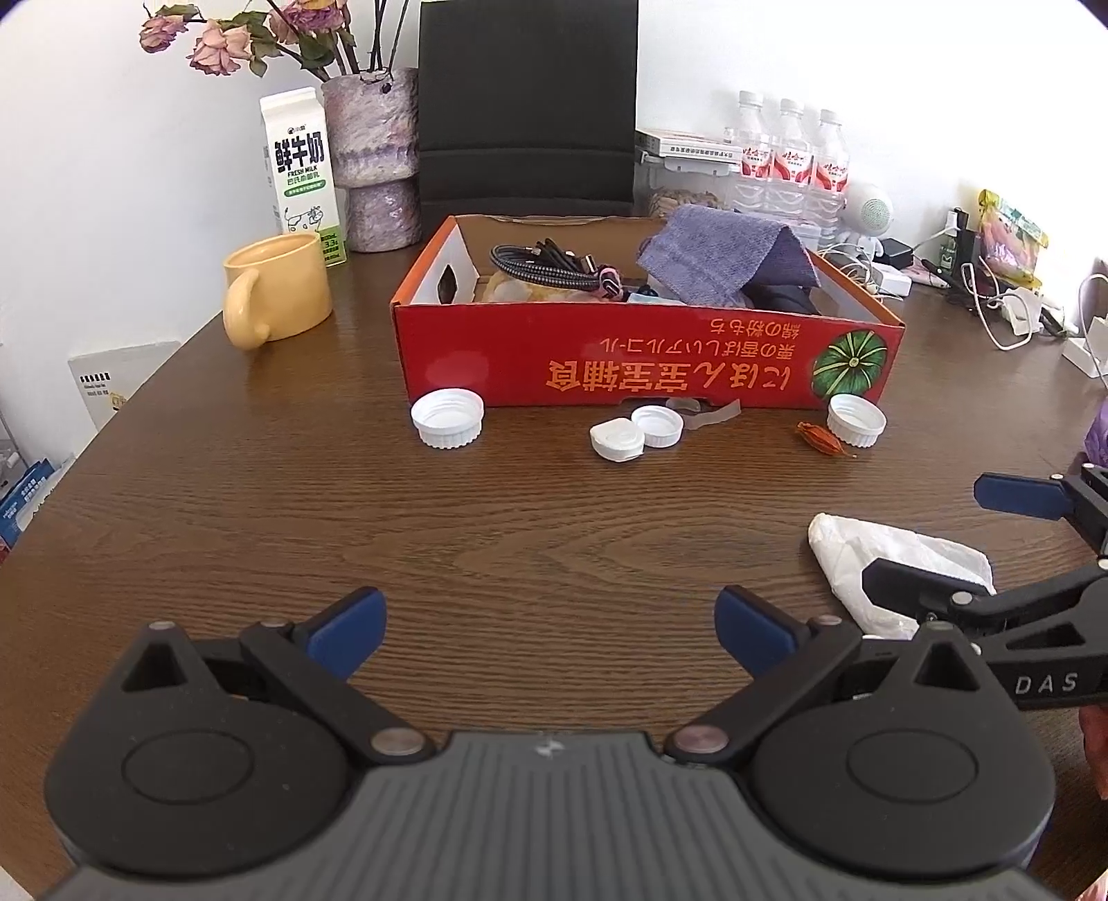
Operator: If a text caption were centered exactly between the yellow mug and the white cap at column 448, row 417, on which side of the caption would the yellow mug be: left or right?
Robot: left
Operator: If the yellow mug were pushed directly away from the centre of the photo, which way would it move in the image, left or right?
Robot: left
Operator: Would the claim that the yellow mug is smaller than the white cap at column 448, row 417 be incorrect for the real objects?
Robot: yes
Operator: Photographed from the same distance, which would take up more pixels in the image, the white cap at column 448, row 417 or the yellow mug?
Robot: the yellow mug
